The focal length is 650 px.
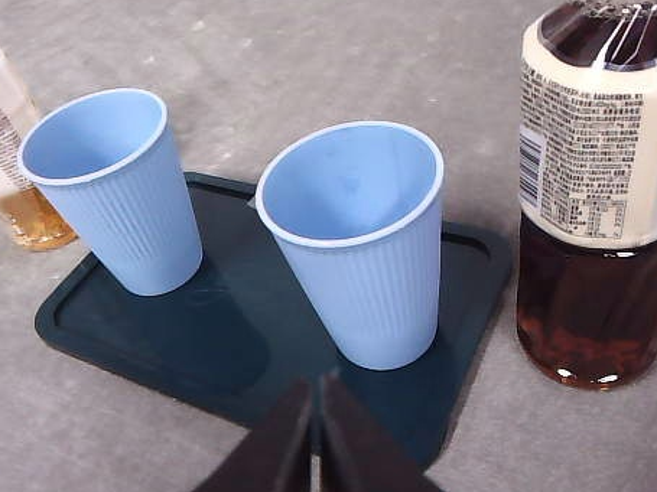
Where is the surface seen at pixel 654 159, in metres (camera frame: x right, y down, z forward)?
(0.104, -0.028, 0.212)

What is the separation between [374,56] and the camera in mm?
550

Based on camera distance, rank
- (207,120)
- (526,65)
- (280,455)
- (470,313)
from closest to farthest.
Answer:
(280,455) < (526,65) < (470,313) < (207,120)

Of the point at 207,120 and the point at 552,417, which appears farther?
the point at 207,120

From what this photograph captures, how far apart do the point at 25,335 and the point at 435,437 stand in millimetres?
263

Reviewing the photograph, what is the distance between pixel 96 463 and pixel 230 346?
9.0 cm

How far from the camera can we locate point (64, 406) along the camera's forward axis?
36.3cm

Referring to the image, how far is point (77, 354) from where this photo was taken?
37.9 cm

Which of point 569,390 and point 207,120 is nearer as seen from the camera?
point 569,390

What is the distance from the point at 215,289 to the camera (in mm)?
397

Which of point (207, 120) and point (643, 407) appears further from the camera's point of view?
point (207, 120)

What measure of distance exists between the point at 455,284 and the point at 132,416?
19.1cm

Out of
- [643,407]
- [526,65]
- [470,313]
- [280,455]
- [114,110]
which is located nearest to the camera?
[280,455]

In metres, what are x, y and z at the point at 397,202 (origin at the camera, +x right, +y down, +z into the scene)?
(0.034, -0.021, 0.323)

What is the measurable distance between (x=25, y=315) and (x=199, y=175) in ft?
0.499

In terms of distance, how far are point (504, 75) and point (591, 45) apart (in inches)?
12.08

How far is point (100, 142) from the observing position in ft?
1.251

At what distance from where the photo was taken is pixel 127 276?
1.271ft

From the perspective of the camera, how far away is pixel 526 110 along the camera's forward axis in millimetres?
227

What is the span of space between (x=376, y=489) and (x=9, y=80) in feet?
1.252

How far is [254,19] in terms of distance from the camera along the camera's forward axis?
64.2 centimetres

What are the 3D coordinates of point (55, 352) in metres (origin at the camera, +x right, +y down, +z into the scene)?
(-0.165, 0.065, 0.392)

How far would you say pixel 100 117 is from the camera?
0.377m
